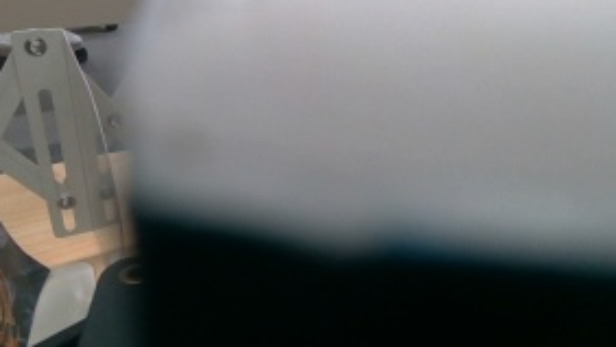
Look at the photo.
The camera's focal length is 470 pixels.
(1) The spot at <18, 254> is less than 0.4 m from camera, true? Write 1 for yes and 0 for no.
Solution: 1
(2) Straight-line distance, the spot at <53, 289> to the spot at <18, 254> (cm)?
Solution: It's about 3.0 cm.
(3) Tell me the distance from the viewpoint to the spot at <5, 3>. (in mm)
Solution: About 1161 mm.
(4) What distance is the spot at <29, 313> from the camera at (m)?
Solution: About 0.254 m.
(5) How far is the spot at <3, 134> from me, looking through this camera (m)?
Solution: About 0.230 m.
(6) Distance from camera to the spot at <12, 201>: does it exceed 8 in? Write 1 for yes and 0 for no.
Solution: 1
